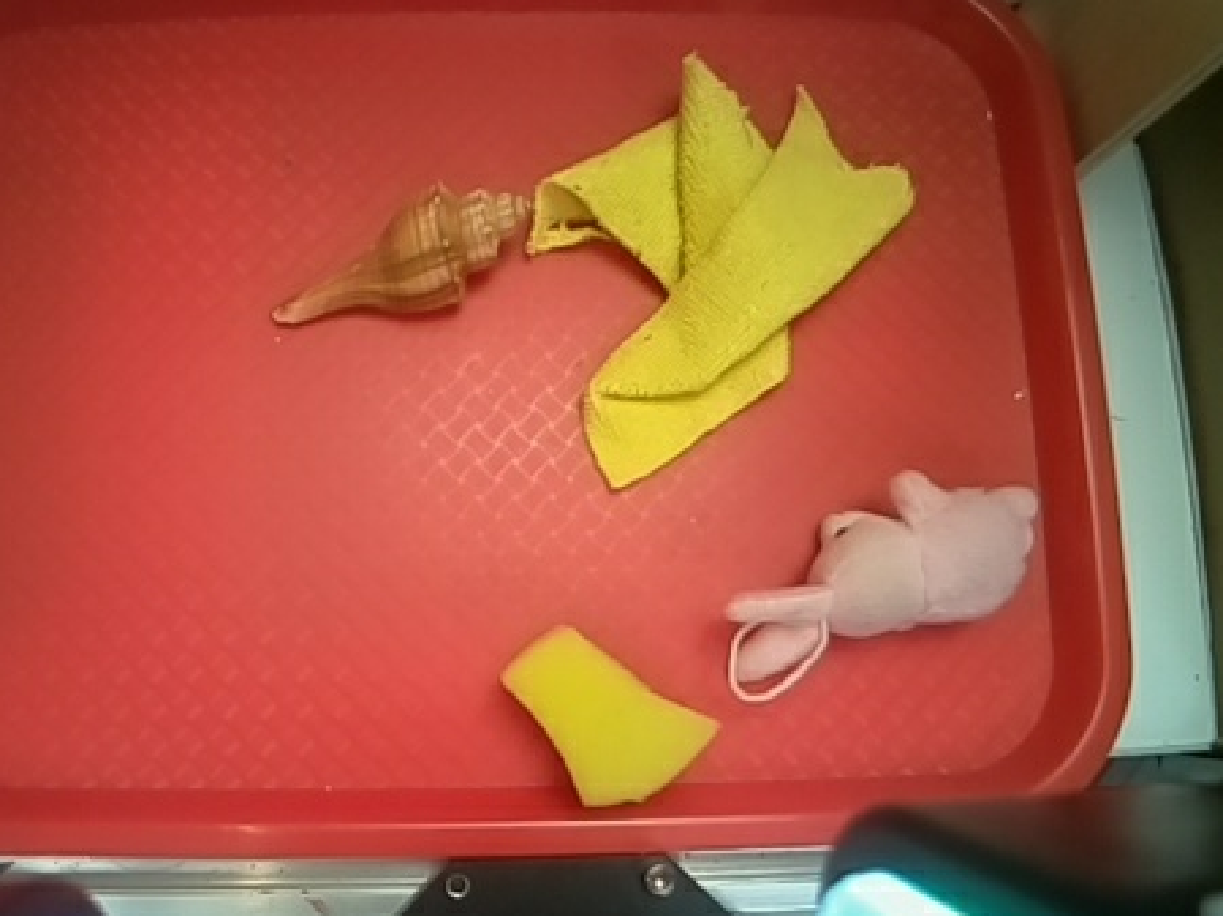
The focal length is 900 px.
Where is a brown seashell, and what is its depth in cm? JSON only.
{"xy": [409, 256], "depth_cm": 26.7}
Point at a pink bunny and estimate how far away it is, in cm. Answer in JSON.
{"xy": [900, 574], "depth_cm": 26.6}
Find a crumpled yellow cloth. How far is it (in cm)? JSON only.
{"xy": [727, 256], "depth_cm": 27.5}
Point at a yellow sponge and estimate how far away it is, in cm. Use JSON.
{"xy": [607, 721], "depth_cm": 26.1}
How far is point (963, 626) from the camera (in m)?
0.286
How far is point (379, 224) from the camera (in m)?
0.285
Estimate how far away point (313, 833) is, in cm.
25.7
